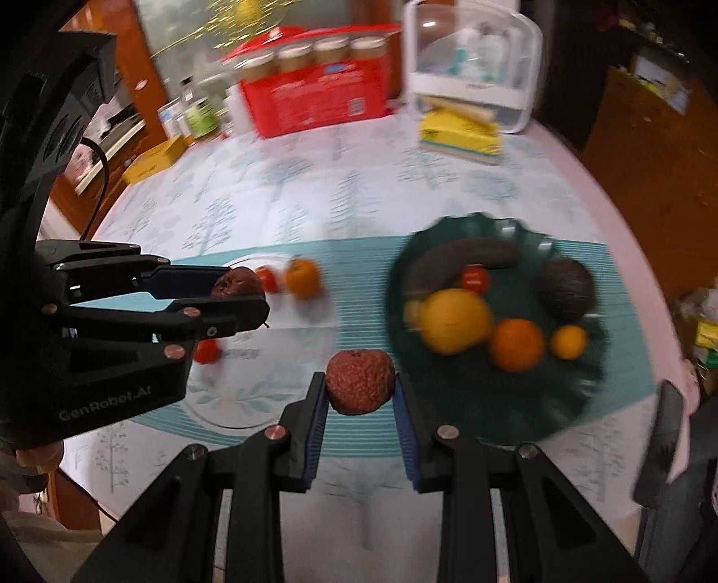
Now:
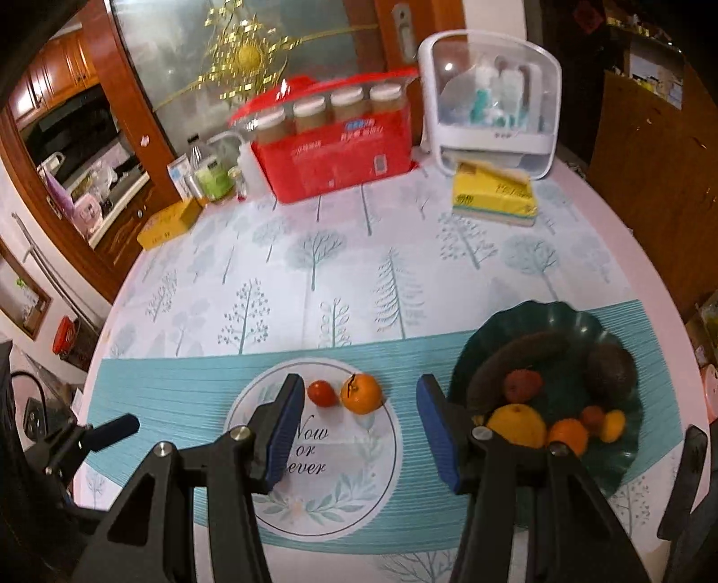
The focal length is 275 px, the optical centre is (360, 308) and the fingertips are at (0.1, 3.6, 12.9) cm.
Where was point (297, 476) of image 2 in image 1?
[232, 362]
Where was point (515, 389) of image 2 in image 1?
[458, 280]
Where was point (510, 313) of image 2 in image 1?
[458, 220]
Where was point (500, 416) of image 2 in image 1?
[438, 297]
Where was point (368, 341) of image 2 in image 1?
[318, 239]
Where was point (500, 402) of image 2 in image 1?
[441, 292]
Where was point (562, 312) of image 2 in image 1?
[515, 228]
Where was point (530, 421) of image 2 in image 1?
[471, 304]
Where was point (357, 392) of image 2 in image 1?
[297, 271]
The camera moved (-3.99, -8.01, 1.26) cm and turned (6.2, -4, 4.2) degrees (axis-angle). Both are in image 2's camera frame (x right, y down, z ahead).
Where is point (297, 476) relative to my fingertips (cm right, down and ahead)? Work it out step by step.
In image 1: (232, 362)
Lens distortion: too large to triangulate
Depth by eye ≈ 23.2 cm
Right of the camera ≈ -6.2 cm
Down from the camera ≈ 16.8 cm
Offset = (right, down, depth) - fingertips = (-6.2, 16.8, 23.2) - (0.1, 3.6, 12.9) = (-6.3, 13.2, 10.3) cm
If I closed now, would that point be between the fingertips? no
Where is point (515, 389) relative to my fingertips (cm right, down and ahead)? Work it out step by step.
In image 1: (458, 280)
Lens distortion: too large to triangulate
Depth by eye ≈ 19.9 cm
Right of the camera ≈ 13.2 cm
Down from the camera ≈ 6.9 cm
Offset = (right, down, depth) - fingertips = (13.2, 6.9, 19.9) - (0.1, 3.6, 12.9) = (13.1, 3.3, 7.0) cm
If I closed now, would that point be between the fingertips? no
